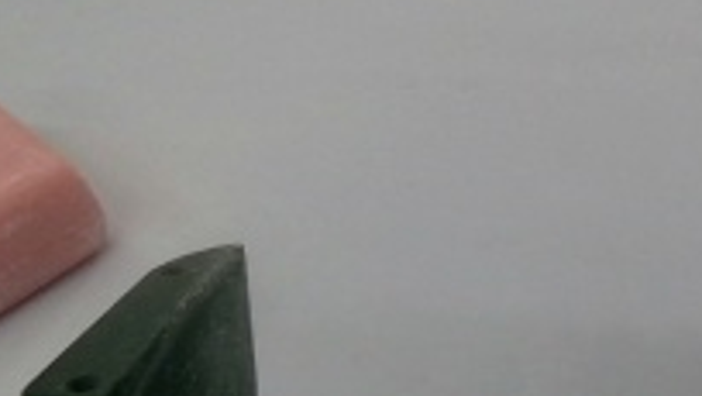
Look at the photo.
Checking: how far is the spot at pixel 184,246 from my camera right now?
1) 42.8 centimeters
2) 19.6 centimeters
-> 2
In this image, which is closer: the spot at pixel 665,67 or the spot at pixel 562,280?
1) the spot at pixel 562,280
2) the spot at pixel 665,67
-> 1
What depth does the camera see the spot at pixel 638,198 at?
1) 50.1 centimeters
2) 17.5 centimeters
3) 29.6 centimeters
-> 2
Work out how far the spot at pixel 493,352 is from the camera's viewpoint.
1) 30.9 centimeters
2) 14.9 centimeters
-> 2
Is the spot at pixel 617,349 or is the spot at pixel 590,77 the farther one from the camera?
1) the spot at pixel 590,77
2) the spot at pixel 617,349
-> 1
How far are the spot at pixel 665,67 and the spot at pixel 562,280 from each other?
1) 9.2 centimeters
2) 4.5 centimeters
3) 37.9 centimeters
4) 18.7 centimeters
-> 1
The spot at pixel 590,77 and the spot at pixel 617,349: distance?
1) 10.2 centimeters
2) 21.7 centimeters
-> 1
